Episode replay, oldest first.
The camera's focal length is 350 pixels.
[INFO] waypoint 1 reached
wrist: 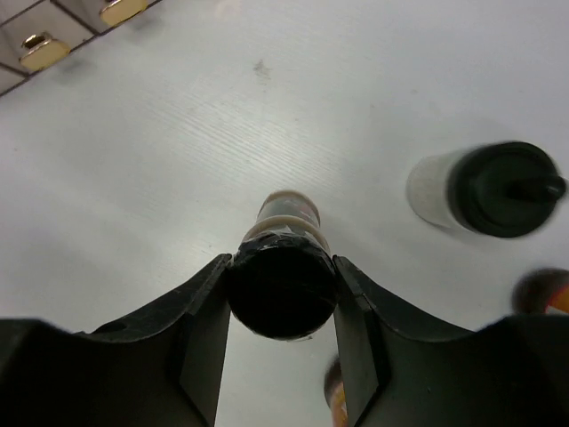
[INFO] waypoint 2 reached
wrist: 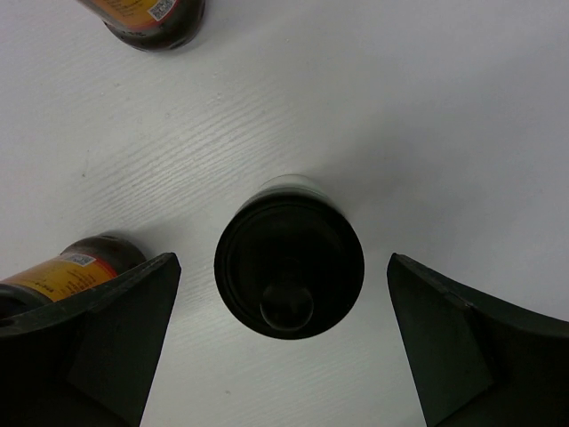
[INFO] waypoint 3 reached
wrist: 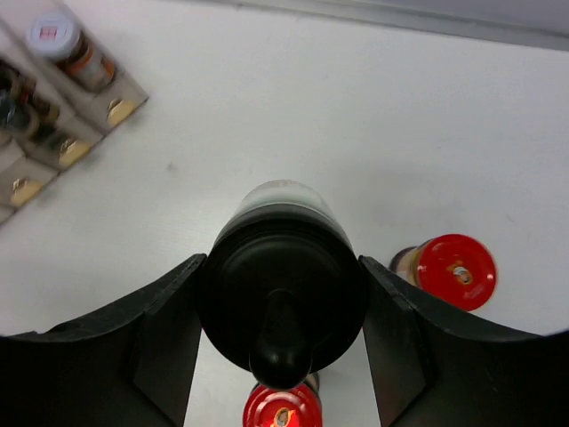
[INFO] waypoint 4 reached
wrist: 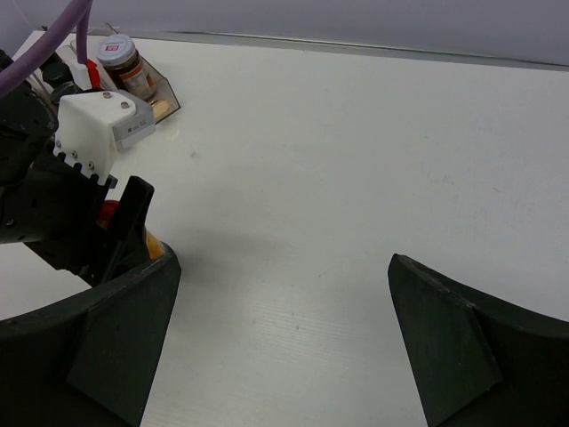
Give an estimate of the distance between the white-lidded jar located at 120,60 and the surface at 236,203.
11.3 in
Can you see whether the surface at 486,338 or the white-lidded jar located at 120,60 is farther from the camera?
the white-lidded jar located at 120,60
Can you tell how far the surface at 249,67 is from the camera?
24.7 in
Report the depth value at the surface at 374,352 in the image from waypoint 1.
2.8 in
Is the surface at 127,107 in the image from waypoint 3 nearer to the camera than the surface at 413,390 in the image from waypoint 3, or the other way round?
the surface at 413,390 in the image from waypoint 3
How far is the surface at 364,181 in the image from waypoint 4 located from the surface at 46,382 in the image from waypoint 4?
18.1 in
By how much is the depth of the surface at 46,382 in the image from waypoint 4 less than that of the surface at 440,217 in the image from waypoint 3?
14.4 in
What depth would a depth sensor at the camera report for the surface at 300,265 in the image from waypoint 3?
4.4 in
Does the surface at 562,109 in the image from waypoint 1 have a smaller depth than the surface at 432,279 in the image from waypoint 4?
no
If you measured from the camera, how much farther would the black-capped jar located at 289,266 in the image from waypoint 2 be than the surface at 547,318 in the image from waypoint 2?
1.8 in
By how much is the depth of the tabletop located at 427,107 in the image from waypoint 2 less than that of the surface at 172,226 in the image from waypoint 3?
8.9 in
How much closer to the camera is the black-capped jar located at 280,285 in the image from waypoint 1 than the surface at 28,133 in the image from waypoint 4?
2.6 in
